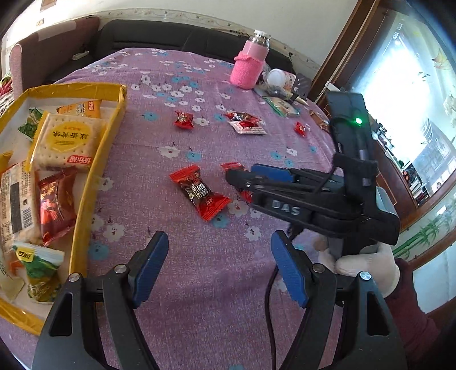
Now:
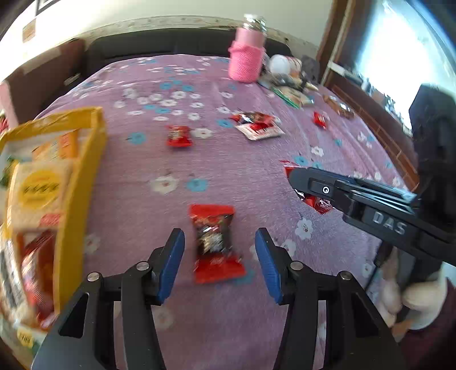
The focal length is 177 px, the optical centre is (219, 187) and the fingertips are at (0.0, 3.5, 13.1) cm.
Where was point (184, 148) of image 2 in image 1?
[186, 130]
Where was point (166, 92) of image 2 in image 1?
[175, 85]
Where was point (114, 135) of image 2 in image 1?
[131, 110]
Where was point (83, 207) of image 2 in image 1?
[106, 155]
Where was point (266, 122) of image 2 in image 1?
[253, 122]
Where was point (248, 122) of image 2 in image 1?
[238, 120]
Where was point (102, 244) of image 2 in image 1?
[115, 185]
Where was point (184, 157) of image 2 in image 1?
[185, 136]
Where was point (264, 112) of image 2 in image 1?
[253, 115]
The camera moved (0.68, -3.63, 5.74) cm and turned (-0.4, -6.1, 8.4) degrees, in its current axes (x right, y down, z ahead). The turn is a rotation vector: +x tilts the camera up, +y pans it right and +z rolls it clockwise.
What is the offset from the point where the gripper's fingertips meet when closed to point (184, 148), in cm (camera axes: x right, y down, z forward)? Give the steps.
In image 1: (186, 130)
Lens distortion: too large to triangulate
Depth by eye: about 20.1 cm
Right of the camera = (x - centre x) * depth / focal length = (184 - 219) * 20.1 / 177 = -4.0 cm
Down from the camera = (y - centre y) * depth / focal length = (148 - 187) * 20.1 / 177 = -4.4 cm
From the fingertips = (right, down, depth) - fingertips = (-4.0, -4.4, 20.1) - (0.0, 3.5, 13.1) = (-4.0, -7.9, 7.0) cm
Between the fingers? no
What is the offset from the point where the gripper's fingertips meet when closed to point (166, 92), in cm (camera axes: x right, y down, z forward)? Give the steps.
In image 1: (175, 85)
Lens distortion: too large to triangulate
Depth by eye: about 27.2 cm
Right of the camera: about -9.5 cm
Down from the camera: about -16.8 cm
From the fingertips = (right, down, depth) - fingertips = (-9.5, -16.8, 27.2) - (0.0, 3.5, 13.1) = (-9.5, -20.3, 14.1) cm
Between the fingers? no
